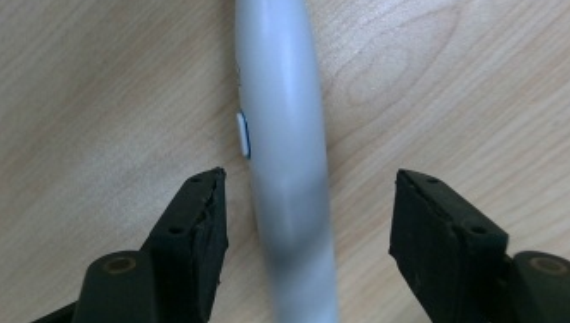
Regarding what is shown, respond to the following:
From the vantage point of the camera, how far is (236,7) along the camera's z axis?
0.340 ft

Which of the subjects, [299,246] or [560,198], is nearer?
[299,246]

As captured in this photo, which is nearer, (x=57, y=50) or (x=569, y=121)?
(x=57, y=50)

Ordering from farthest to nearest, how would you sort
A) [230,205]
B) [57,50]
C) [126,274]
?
1. [230,205]
2. [57,50]
3. [126,274]

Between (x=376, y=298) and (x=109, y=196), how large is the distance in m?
0.11

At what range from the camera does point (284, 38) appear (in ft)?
0.33

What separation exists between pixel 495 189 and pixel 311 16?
0.319 feet

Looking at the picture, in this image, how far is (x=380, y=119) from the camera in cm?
13.1

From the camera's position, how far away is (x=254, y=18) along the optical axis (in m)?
0.10

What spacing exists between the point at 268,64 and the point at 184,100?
0.114ft

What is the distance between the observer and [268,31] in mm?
100

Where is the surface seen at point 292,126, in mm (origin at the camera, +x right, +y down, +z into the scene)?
(2, -10, 106)

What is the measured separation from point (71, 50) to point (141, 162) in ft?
0.13

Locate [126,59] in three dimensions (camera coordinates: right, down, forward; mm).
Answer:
(-49, -31, 115)

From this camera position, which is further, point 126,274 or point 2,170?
point 2,170

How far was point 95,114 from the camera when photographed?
0.389 feet

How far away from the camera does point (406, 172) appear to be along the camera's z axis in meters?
0.10

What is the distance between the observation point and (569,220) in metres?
0.16

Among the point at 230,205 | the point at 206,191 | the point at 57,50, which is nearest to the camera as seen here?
the point at 206,191

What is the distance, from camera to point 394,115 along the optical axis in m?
0.13

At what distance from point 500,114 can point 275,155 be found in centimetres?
8.7

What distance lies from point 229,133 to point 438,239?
0.245 feet

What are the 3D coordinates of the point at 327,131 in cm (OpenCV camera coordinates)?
(1.4, -1.0, 13.0)
